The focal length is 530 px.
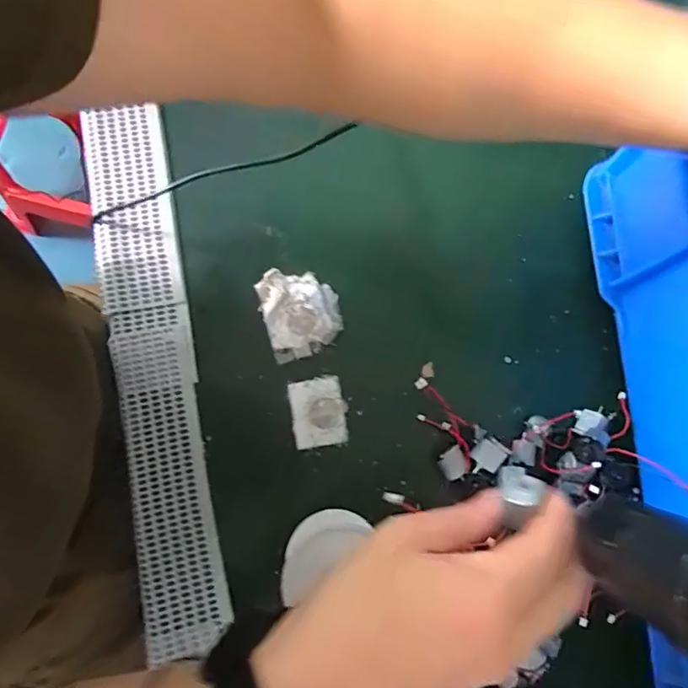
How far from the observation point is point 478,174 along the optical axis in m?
0.41

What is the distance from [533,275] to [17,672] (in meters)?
0.46

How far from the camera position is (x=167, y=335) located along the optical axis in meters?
0.38

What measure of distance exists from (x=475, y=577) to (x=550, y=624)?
0.04 m

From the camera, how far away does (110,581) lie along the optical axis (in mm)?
410

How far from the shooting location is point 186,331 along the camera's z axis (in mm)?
379

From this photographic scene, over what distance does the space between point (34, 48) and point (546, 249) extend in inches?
13.75

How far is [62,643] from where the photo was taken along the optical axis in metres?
0.38

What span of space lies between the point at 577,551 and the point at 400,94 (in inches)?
7.97

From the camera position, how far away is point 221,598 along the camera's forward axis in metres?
0.35

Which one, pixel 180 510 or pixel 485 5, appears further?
pixel 180 510

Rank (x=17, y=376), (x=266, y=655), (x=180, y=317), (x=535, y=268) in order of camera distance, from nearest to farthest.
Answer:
(x=266, y=655)
(x=17, y=376)
(x=180, y=317)
(x=535, y=268)

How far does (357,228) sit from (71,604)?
359 millimetres

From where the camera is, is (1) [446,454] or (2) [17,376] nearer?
(2) [17,376]

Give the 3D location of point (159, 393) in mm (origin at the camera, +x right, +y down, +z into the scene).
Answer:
(-127, 34, 369)

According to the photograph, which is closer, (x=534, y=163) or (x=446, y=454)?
(x=446, y=454)

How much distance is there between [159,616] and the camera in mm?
341

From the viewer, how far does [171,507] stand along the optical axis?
0.35 metres

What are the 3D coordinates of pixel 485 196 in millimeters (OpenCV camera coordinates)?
(110, -114, 415)

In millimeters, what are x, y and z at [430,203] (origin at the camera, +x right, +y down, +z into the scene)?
(69, -112, 427)

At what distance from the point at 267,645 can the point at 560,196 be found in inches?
14.06

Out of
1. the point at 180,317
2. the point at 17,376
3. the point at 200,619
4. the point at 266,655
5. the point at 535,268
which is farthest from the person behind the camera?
the point at 535,268

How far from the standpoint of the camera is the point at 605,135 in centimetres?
22.7
